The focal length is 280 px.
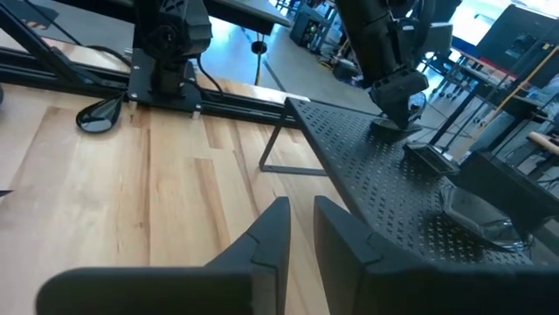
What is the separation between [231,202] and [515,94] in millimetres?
2618

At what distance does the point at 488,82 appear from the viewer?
257.6 centimetres

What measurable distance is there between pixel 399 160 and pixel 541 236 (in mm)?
2631

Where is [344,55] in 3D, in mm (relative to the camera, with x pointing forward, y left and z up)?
(4320, -1031, 1581)

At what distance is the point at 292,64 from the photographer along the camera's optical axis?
3.80 meters

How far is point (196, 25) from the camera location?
442mm

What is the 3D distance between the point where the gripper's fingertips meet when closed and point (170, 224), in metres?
0.28

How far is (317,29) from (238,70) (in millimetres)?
2263

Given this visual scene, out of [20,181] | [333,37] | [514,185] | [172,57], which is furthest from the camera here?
[333,37]

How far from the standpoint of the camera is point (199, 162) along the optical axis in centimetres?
44.2

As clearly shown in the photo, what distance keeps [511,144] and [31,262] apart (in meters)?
2.99

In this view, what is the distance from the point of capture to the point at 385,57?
1.125 feet

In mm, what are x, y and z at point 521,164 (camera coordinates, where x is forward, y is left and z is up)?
(2195, -1919, -46)

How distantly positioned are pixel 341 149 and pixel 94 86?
0.40m

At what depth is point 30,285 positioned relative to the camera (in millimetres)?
241

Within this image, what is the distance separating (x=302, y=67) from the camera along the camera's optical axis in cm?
388.5

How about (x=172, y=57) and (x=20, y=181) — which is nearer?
(x=20, y=181)

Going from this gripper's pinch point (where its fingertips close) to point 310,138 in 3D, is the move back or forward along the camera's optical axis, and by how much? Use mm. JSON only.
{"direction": "forward", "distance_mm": 245}

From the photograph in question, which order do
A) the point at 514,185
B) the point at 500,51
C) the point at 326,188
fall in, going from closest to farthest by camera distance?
the point at 326,188
the point at 514,185
the point at 500,51

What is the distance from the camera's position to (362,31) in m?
0.34

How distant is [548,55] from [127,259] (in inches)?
113.37

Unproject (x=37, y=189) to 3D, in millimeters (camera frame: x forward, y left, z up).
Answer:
(308, 263, -33)

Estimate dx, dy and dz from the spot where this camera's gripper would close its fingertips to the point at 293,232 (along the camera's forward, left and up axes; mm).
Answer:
(295, -12, -86)

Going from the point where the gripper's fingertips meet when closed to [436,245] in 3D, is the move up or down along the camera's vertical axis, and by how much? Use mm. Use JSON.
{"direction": "down", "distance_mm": 66}

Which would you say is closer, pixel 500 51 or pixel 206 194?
pixel 206 194

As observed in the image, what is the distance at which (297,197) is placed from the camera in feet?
1.54

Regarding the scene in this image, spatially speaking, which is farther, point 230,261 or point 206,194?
point 206,194
